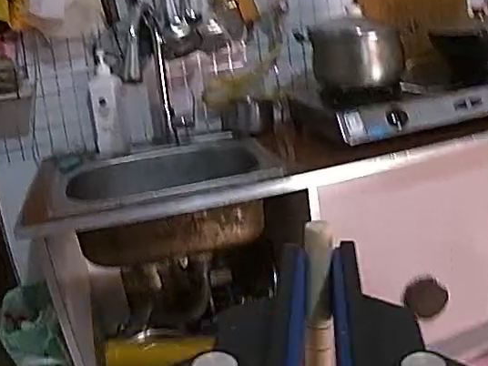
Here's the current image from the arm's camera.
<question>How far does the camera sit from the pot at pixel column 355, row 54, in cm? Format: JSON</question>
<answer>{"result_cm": 137.3}</answer>
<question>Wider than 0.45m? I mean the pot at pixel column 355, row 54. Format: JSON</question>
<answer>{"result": false}</answer>
